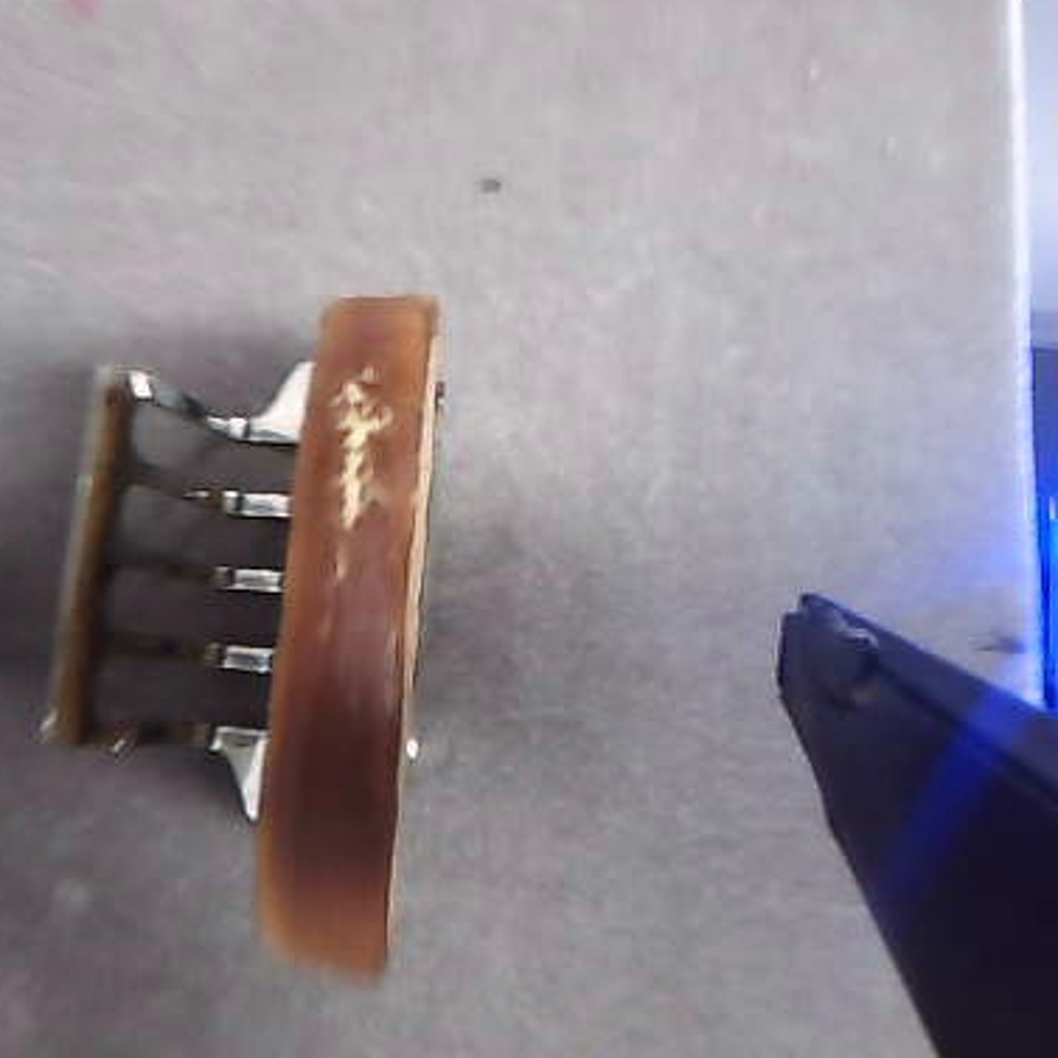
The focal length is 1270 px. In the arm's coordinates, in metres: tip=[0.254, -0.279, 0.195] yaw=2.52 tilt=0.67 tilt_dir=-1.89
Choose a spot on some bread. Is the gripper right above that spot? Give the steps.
Bread: at (355, 641)
Where the gripper would land: (431, 666)
Gap right in the picture ≈ -0.010 m
Gap up in the picture ≈ 0.003 m
Picture right, in the arm's axes = (cos(yaw), sin(yaw)) = (cos(2.52), sin(2.52)) = (-0.813, 0.582)
Picture up, in the arm's axes = (-sin(yaw), cos(yaw)) = (-0.582, -0.813)
Move = gap right × picture right + gap up × picture up = -0.010 × (-0.813, 0.582) + 0.003 × (-0.582, -0.813) = (0.006, -0.008) m
New position = tip + move = (0.254, -0.279) + (0.006, -0.008) = (0.260, -0.287) m
Distance to move = √(0.006² + (-0.008)²) = 0.010 m
Lined up (within 0.02 m)? 0.010 < 0.02, so yes
